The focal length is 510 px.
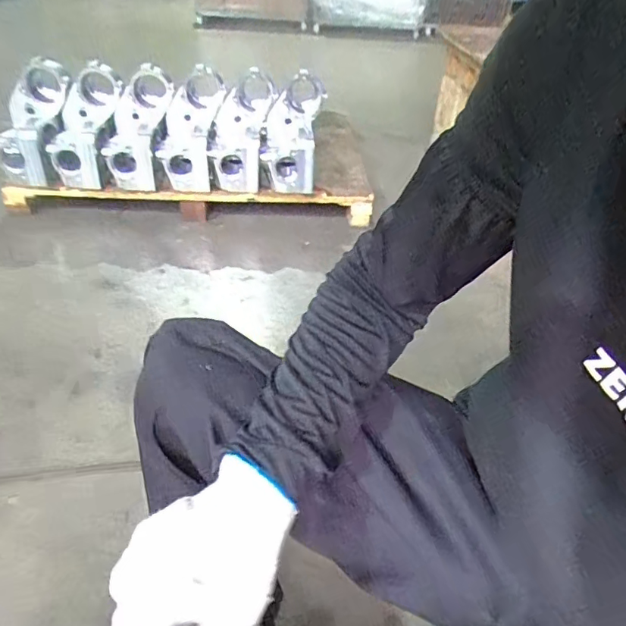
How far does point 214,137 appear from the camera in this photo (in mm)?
1583

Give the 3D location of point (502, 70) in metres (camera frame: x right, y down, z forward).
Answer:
(0.107, -0.138, 0.289)

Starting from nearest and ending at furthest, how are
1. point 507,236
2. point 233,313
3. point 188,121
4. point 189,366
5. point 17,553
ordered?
point 507,236, point 189,366, point 17,553, point 233,313, point 188,121

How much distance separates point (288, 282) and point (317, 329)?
1.04 metres

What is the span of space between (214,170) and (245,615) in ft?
4.64

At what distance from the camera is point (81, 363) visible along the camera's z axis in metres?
1.12

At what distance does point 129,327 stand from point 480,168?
3.544 ft

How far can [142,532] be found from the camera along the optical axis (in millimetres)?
341

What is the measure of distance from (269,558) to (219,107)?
152.4 centimetres

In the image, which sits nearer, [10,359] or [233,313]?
[10,359]

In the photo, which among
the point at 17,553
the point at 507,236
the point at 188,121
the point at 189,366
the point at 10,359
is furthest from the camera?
the point at 188,121

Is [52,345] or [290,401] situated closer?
[290,401]

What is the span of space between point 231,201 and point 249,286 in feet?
1.25

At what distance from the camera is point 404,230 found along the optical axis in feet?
1.21

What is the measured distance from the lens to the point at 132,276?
141.9 centimetres

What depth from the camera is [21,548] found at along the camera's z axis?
0.80m

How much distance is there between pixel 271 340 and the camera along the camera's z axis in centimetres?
129.7

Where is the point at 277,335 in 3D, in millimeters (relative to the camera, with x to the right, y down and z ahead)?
(-92, 57, 1307)

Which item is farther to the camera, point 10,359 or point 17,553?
point 10,359

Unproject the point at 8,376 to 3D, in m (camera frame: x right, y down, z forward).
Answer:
(-0.635, 0.132, 1.063)

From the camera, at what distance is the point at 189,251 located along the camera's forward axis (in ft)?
5.12

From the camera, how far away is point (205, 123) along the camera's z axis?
5.185 ft

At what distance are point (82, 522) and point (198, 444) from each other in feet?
1.87
